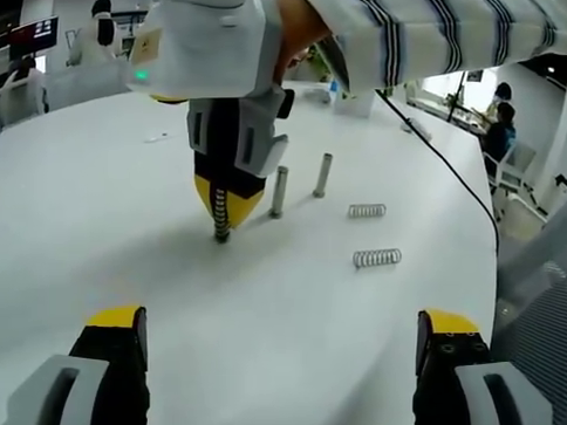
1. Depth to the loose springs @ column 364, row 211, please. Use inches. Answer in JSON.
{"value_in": 11.8}
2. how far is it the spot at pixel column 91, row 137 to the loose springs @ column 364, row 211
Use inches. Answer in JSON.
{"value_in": 21.3}
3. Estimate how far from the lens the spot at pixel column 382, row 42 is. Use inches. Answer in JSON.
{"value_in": 4.8}
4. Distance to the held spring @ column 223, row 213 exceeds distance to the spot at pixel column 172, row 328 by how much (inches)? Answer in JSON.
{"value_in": 2.3}
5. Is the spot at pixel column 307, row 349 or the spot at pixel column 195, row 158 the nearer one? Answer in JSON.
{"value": "spot at pixel column 307, row 349"}
